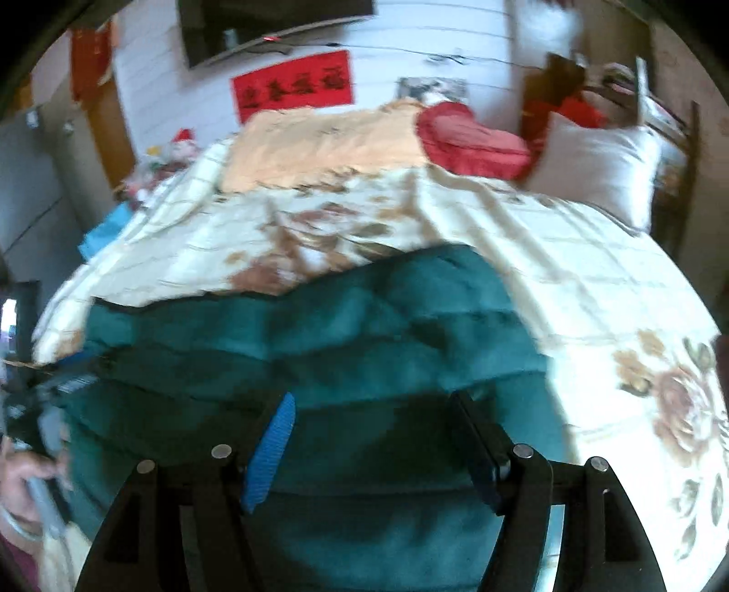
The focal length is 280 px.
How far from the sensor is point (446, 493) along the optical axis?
91 mm

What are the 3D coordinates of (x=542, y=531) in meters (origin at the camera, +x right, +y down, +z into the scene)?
(0.039, 0.046, 0.040)

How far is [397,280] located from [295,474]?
11.6cm

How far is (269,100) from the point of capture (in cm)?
79.5

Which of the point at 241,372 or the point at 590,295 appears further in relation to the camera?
the point at 590,295

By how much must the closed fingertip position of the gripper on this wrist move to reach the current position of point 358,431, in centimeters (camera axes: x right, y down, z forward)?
(-0.5, 0.9, -1.6)

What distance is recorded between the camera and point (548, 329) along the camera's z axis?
230 millimetres

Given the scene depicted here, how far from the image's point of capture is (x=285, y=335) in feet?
0.508

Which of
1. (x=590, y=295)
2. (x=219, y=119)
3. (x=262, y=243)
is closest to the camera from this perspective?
(x=590, y=295)

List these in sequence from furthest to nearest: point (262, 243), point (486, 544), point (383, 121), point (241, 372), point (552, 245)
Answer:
1. point (383, 121)
2. point (262, 243)
3. point (552, 245)
4. point (241, 372)
5. point (486, 544)

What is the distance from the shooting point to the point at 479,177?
0.634 m

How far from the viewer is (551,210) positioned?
0.402m

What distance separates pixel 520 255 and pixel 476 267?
0.198m

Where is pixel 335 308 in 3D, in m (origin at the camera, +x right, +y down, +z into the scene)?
(-0.018, -0.008, 0.158)

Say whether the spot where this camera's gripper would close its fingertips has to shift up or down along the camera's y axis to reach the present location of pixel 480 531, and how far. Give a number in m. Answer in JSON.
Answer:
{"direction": "down", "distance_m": 0.045}

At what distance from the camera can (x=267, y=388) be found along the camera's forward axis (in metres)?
0.134

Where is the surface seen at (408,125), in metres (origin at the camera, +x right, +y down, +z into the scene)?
(0.128, -0.616, 0.709)

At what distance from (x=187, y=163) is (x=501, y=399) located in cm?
126.1

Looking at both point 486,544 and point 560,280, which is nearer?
point 486,544

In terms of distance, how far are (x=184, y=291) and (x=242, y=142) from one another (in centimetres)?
70.9

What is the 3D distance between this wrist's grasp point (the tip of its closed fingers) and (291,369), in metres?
0.043

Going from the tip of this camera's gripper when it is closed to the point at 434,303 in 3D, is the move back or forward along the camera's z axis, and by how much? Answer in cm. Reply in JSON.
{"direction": "forward", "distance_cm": 2.1}

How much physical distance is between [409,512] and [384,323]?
3.75 inches

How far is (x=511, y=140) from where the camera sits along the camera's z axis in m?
0.620

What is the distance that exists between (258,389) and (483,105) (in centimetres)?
115.7

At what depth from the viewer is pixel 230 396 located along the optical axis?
0.434 ft

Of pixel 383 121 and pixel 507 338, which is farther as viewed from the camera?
pixel 383 121
